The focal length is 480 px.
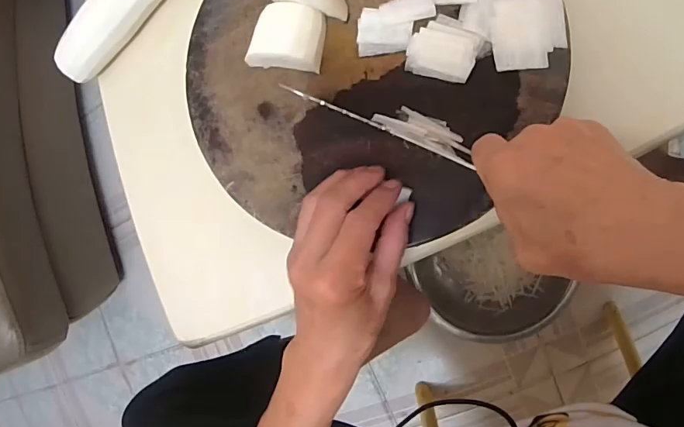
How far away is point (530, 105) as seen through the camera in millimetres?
305

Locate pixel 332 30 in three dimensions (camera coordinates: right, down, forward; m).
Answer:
(-0.009, -0.141, 0.350)

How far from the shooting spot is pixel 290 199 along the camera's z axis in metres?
0.360

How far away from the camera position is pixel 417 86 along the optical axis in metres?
0.330

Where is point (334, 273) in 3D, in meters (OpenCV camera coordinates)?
(-0.005, 0.035, 0.276)

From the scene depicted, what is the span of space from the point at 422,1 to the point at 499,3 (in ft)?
0.190

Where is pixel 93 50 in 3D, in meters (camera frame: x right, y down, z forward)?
(-0.256, -0.160, 0.417)

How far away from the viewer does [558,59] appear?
29.6 cm

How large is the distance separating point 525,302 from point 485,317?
0.080 m

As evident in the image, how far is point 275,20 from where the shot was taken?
1.112 ft

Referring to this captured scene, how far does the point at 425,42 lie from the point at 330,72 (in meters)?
0.077

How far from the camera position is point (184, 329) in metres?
0.441

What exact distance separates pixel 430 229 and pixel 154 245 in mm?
279

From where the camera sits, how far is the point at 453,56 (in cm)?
30.4

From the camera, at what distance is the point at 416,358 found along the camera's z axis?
85.5 cm

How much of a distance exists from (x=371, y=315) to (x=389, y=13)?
215 mm

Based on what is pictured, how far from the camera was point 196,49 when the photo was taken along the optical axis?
389mm
